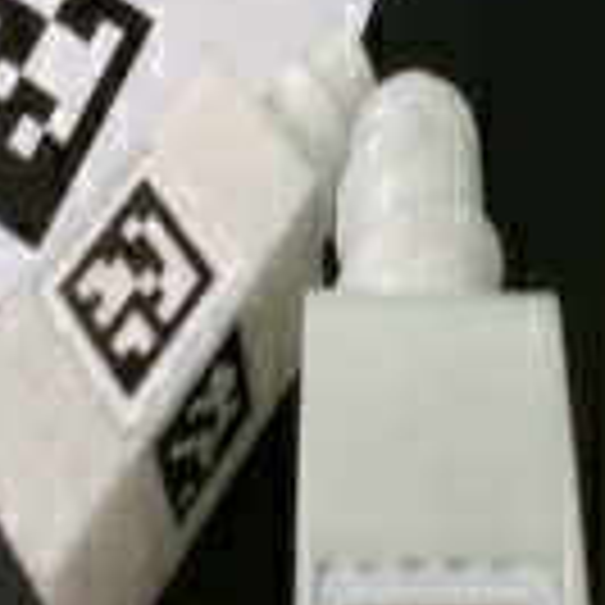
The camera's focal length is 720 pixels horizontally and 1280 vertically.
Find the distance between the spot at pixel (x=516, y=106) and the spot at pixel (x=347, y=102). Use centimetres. about 5.4 centimeters
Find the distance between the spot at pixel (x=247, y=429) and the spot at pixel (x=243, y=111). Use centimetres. about 3.6 centimeters
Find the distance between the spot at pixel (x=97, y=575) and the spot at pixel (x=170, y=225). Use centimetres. about 3.7 centimeters
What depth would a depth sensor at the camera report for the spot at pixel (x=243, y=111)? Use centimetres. about 14.3 centimeters
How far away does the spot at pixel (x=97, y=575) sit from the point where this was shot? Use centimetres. about 12.5 centimeters
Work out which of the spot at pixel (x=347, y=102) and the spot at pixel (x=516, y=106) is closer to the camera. the spot at pixel (x=347, y=102)
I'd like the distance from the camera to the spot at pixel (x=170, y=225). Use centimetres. about 13.6 centimeters
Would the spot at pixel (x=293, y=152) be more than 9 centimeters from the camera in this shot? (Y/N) Y
